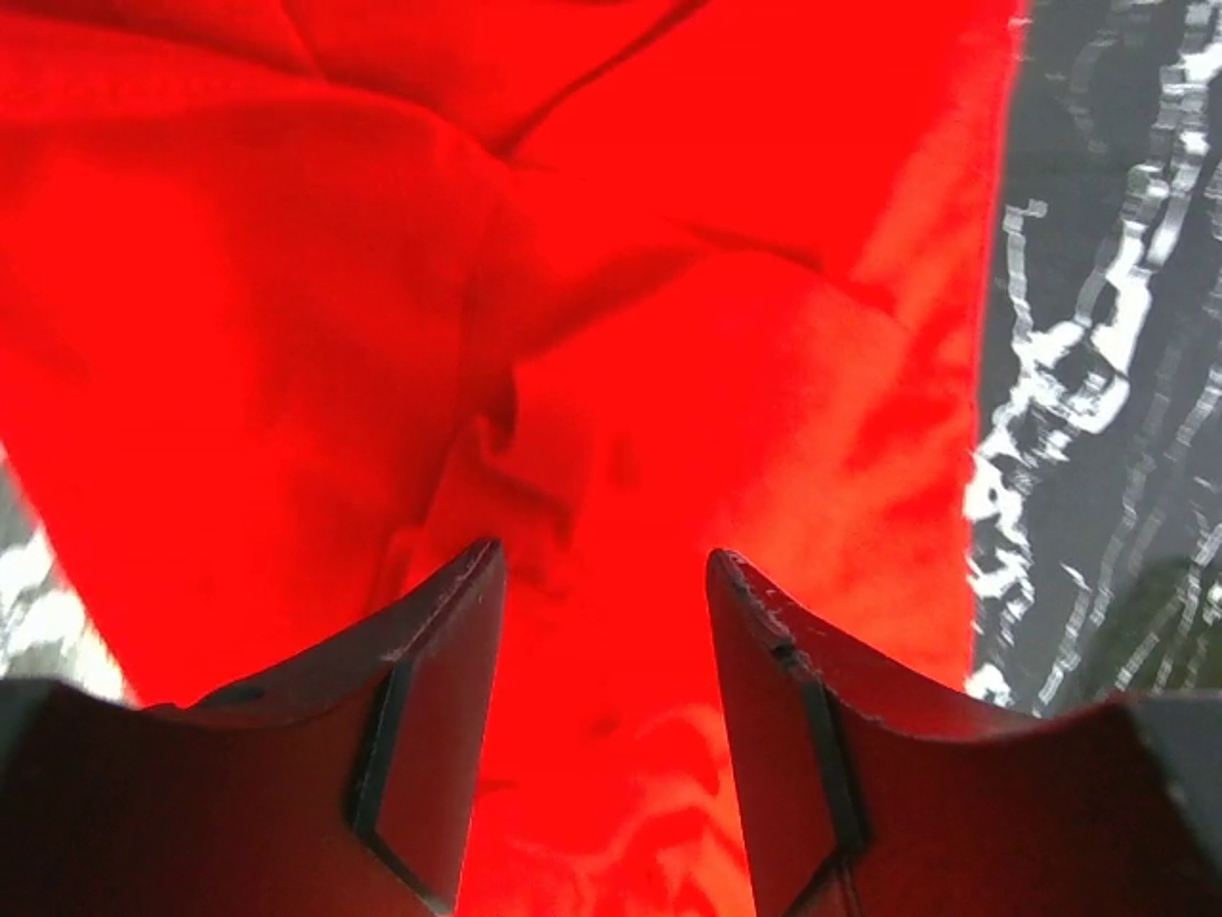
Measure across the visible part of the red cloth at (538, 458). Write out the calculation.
Physical size: about 22.6 cm
Edges: (14, 458), (969, 458)
Size in the image = 969 - 14 = 955 px
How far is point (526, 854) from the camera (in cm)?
20.3
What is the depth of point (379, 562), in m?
0.16
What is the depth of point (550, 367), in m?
0.16
